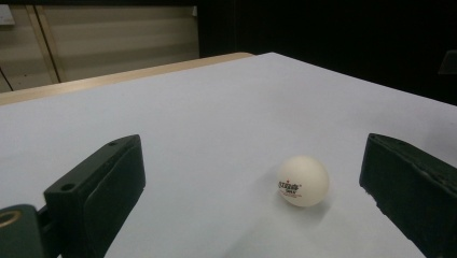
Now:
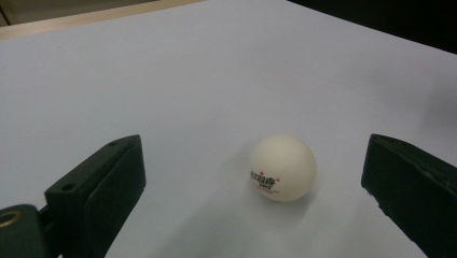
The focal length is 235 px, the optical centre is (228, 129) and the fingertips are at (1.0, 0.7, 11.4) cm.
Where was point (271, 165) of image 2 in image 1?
[295, 174]
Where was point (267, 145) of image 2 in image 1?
[291, 161]
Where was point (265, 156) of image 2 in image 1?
[290, 168]
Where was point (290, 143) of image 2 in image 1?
[309, 160]
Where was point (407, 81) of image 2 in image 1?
[406, 123]
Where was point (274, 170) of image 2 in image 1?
[297, 178]
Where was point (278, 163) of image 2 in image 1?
[300, 173]
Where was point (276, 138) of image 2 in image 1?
[297, 157]
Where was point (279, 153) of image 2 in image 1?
[301, 165]
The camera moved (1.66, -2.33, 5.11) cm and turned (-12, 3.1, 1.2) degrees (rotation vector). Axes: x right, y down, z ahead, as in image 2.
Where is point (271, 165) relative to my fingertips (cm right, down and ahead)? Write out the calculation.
Match in image 1: (295, 174)
Lens distortion: small
Corrected for the turn = (295, 174) rotated by (12, -3.1, -1.2) degrees = (281, 123)
Disparity in y = 123 - 165 = -42 px
Pixels from centre = 123 - 129 = -6 px
Depth = (focal length · move down - pixels from centre · move ahead) / disparity = (235 · (-2.33) - (-6) · 5.11) / (-42) = (-547.55 - (-30.66)) / (-42) = -516.89 / (-42) = 12.3 cm
Right of the camera = (x - centre x) · depth / focal length = (271 - 228) · 12.3 / 235 = 2.3 cm
Down from the camera = (y - centre y) · depth / focal length = (165 - 129) · 12.3 / 235 = 1.9 cm
From the fingertips = (right, down, depth) - fingertips = (2.3, 1.9, 12.3) - (1.0, 0.7, 11.4) = (1.3, 1.2, 0.9) cm
Between the fingers? maybe
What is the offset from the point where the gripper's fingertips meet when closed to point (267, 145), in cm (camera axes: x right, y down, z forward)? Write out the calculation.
Match in image 1: (291, 161)
Lens distortion: small
Corrected for the turn = (291, 161) rotated by (12, -3.1, -1.2) degrees = (277, 110)
Disparity in y = 110 - 145 = -35 px
Pixels from centre = 110 - 129 = -19 px
Depth = (focal length · move down - pixels from centre · move ahead) / disparity = (235 · (-2.33) - (-19) · 5.11) / (-35) = (-547.55 - (-97.09)) / (-35) = -450.46 / (-35) = 12.9 cm
Right of the camera = (x - centre x) · depth / focal length = (267 - 228) · 12.9 / 235 = 2.1 cm
Down from the camera = (y - centre y) · depth / focal length = (145 - 129) · 12.9 / 235 = 0.9 cm
From the fingertips = (right, down, depth) - fingertips = (2.1, 0.9, 12.9) - (1.0, 0.7, 11.4) = (1.1, 0.2, 1.5) cm
Between the fingers? maybe
